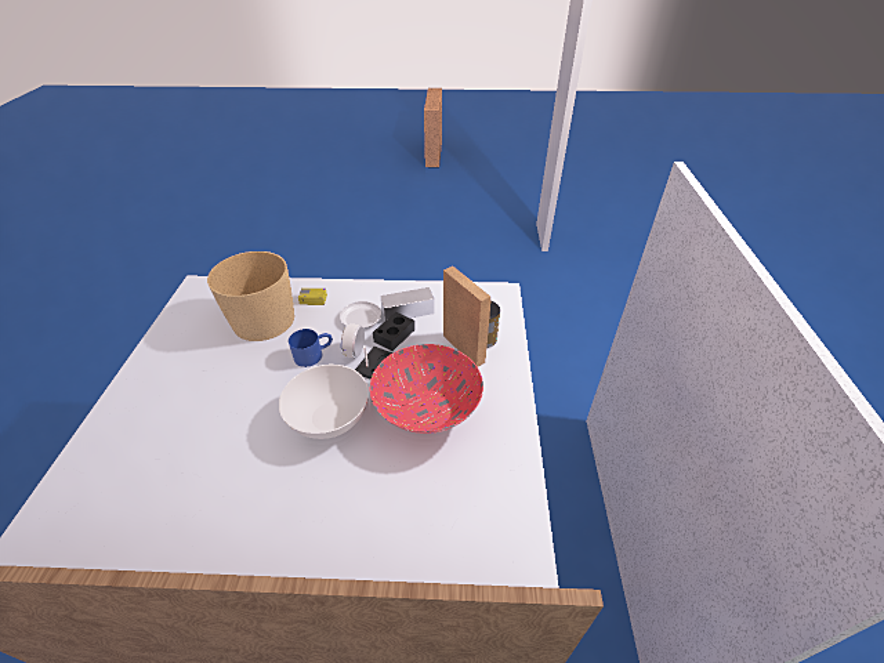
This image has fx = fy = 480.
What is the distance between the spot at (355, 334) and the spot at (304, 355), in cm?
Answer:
approximately 13.5 centimetres
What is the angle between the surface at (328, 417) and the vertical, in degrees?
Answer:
approximately 90°
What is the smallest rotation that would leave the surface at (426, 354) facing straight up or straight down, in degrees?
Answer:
approximately 60°
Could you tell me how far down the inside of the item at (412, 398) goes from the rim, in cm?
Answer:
approximately 8.8 centimetres
